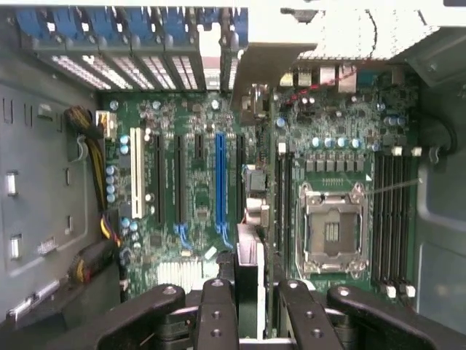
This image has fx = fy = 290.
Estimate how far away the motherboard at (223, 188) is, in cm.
29.6
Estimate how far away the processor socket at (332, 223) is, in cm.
30.1
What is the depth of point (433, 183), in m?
0.28
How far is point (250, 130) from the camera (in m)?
0.29
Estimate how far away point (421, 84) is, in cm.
29.0
